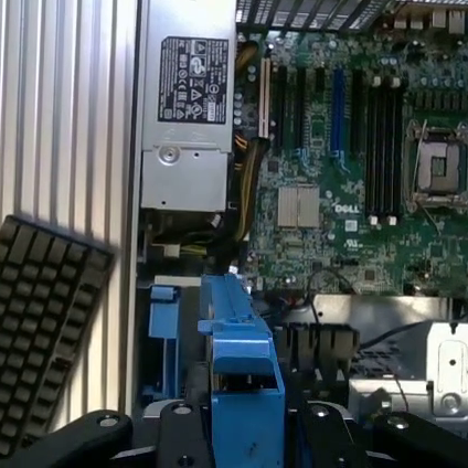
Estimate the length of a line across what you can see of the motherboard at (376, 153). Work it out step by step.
Real span ≈ 28.8 cm
Edges: (376, 32), (376, 294)
Span in the image = 294 - 32 = 262 px
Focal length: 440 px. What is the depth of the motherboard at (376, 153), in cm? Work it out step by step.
Depth = focal length · real span / span in the image = 440 · 28.8 / 262 = 48.4 cm
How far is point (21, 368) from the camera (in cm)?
44.7
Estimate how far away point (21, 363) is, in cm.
44.6
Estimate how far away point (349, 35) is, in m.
0.478
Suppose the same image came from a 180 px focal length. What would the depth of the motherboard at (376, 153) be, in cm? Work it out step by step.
Depth = focal length · real span / span in the image = 180 · 28.8 / 262 = 19.8 cm
